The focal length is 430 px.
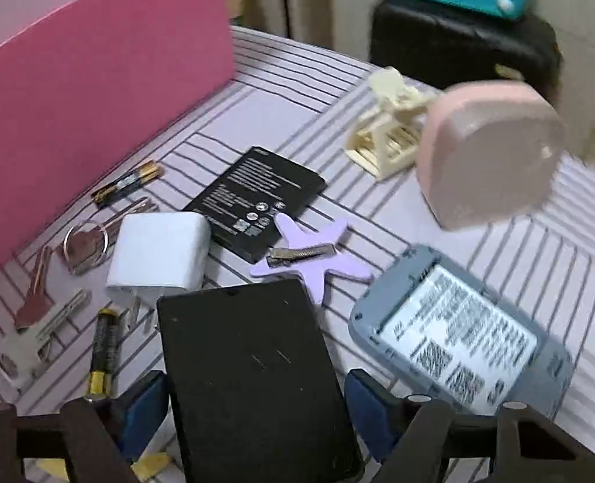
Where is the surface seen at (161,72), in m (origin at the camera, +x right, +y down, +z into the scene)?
(-0.081, -0.106, 0.245)

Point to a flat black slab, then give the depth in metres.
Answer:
(255, 362), 0.132 metres

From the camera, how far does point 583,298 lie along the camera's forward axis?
19.2 centimetres

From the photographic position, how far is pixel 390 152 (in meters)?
0.237

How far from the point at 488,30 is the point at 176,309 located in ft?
2.448

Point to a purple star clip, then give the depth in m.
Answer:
(310, 251), 0.199 m

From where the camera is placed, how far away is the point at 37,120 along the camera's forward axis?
186 mm

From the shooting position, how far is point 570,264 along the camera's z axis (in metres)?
0.205

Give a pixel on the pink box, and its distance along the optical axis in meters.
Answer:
[27, 111], 0.178 meters

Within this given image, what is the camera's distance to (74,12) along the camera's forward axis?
17.6cm

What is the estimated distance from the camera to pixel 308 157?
253 mm

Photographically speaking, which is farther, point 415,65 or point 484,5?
point 415,65

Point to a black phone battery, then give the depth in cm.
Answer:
(255, 204), 22.3 cm

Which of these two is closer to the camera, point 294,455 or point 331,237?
point 294,455

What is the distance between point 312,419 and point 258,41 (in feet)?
1.042

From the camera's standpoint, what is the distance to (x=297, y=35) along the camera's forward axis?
1277 millimetres

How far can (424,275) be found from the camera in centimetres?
19.0

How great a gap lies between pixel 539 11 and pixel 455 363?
2.905 ft

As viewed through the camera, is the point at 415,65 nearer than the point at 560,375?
No

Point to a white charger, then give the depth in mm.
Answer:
(161, 254), 191 mm

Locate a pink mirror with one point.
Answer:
(488, 152)

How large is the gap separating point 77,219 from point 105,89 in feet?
0.252

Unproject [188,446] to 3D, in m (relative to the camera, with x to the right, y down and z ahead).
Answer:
(-0.031, 0.059, 0.112)
